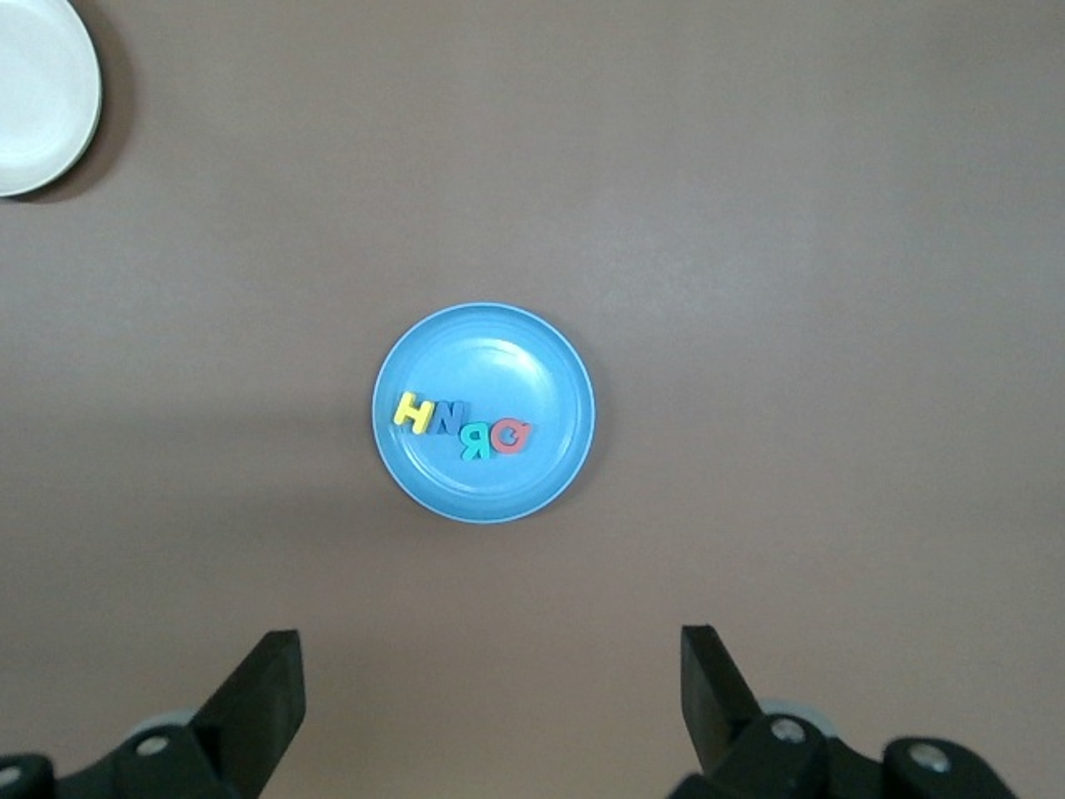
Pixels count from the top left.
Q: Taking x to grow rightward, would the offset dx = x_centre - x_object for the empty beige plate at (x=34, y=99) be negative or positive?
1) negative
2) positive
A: 2
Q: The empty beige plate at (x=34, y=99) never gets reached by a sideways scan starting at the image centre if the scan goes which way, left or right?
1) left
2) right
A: 2
